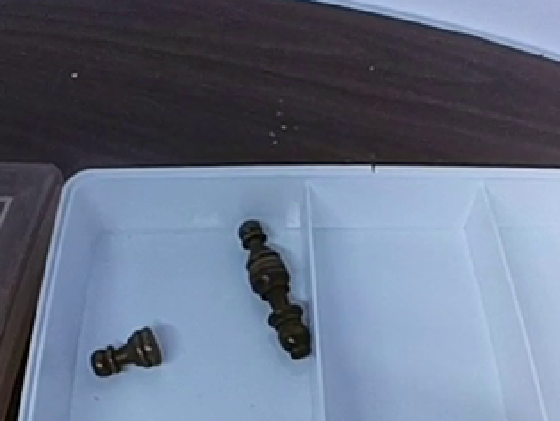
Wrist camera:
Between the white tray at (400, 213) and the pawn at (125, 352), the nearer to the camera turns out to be the pawn.
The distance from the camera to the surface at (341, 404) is 9.1 inches.
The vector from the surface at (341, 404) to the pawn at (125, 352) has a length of 3.5 inches.
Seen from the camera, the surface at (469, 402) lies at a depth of 9.1 inches.
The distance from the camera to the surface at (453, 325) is 10.0 inches.
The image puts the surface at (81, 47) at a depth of 15.4 inches.
